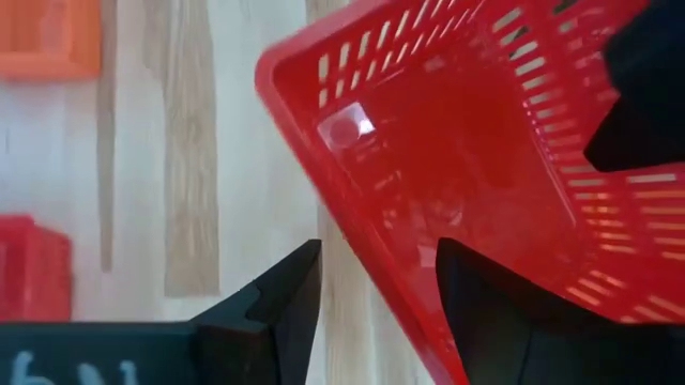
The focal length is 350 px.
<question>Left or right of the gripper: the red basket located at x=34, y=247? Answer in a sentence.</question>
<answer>To center on the red basket located at x=34, y=247, the arm must translate left.</answer>
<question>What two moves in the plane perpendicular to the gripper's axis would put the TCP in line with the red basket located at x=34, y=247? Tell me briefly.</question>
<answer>Move 23.8 centimetres left and 6.9 centimetres down.</answer>
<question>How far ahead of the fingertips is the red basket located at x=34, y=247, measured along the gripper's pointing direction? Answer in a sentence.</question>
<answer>The gripper's remaining advance to be level with the red basket located at x=34, y=247 is 12.3 centimetres.</answer>
